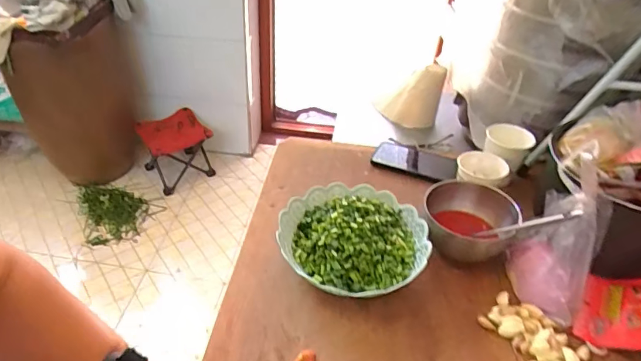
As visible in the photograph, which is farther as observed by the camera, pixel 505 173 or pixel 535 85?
pixel 535 85

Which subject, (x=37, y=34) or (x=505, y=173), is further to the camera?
(x=37, y=34)

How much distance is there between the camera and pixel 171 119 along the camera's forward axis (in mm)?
2004

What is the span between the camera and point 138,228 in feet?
5.84

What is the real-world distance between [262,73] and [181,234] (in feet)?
2.93

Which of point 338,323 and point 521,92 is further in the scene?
point 521,92

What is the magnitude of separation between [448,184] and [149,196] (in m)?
1.54

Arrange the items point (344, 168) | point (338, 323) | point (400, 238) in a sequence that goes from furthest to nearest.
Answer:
point (344, 168) > point (400, 238) > point (338, 323)

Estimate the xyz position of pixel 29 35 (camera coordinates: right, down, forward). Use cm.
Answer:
(-94.1, -46.9, 138.5)

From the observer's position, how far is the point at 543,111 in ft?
2.61

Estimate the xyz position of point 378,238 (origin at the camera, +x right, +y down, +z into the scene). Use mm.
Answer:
(77, 80, 635)

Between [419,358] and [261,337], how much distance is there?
7.53 inches

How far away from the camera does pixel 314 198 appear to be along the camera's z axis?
27.94 inches

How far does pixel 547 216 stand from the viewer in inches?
23.86

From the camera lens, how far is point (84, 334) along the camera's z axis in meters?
0.36

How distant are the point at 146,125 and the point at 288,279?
1.55 metres

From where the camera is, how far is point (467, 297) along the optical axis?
62.8 cm

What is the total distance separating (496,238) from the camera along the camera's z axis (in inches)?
25.16

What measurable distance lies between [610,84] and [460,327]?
0.41m

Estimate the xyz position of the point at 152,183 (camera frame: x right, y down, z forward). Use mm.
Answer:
(-758, 14, 1979)

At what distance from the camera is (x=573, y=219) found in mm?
581

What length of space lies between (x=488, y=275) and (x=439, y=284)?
69 mm

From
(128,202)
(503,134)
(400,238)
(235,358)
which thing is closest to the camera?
(235,358)
